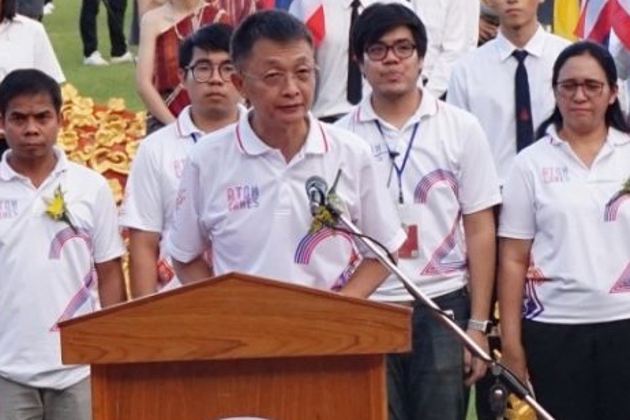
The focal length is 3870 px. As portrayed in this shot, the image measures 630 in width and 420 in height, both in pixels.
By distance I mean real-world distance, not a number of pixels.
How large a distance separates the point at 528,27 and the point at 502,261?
1.81 meters

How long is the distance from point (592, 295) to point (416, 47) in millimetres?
945

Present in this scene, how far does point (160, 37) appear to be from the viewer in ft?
49.9

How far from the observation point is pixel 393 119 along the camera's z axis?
456 inches

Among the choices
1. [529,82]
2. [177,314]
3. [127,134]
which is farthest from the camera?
[127,134]

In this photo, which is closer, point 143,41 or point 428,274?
point 428,274

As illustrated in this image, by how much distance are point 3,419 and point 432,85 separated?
475cm

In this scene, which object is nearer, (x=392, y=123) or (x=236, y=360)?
(x=236, y=360)

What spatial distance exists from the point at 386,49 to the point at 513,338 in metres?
0.94

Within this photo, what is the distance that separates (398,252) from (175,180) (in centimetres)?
73

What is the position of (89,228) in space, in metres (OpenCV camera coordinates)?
(-0.66, 0.05, 11.38)

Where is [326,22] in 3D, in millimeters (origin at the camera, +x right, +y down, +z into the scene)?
(45, -733, 15121)

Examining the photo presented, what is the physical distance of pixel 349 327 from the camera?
855cm

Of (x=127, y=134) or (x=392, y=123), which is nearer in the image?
(x=392, y=123)

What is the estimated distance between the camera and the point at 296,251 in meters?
10.0

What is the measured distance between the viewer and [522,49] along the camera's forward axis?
13.1 meters

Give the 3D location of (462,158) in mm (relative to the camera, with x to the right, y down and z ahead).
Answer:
(441, -152, 11521)

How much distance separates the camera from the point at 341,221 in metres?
9.07

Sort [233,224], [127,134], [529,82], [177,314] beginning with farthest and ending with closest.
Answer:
[127,134] → [529,82] → [233,224] → [177,314]

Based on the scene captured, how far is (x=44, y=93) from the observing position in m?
11.4

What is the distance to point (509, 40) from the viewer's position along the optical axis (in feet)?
43.0

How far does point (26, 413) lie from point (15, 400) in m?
0.05

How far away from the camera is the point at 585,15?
53.9 ft
